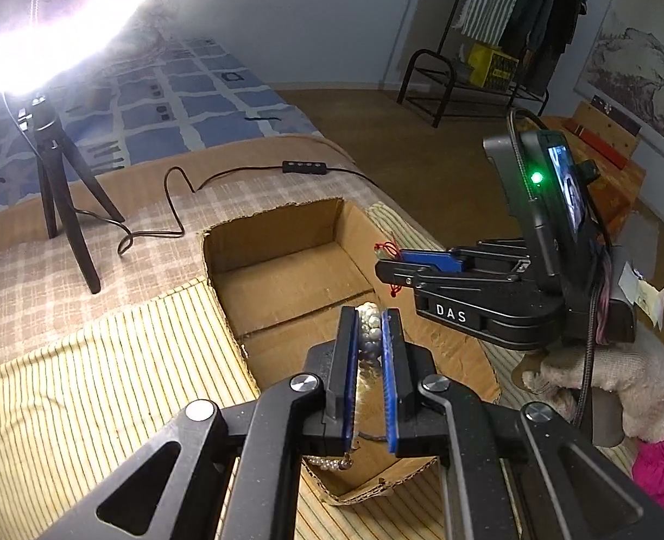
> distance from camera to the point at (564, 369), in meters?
0.137 m.
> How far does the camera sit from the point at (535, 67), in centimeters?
171.3 cm.
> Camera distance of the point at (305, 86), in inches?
65.5 in.
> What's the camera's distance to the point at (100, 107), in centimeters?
58.1 cm.
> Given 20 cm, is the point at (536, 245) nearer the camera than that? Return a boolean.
True
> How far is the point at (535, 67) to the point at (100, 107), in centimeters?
251.3 cm.
